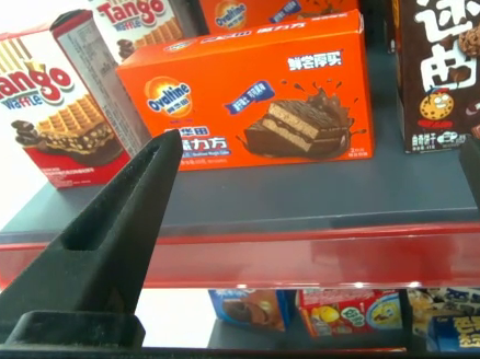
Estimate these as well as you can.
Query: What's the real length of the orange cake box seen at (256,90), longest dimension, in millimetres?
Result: Looks like 174 millimetres.
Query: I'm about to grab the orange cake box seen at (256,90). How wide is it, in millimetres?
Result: About 101 millimetres, judging by the image.
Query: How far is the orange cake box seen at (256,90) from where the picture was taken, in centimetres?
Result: I'd estimate 25 centimetres.
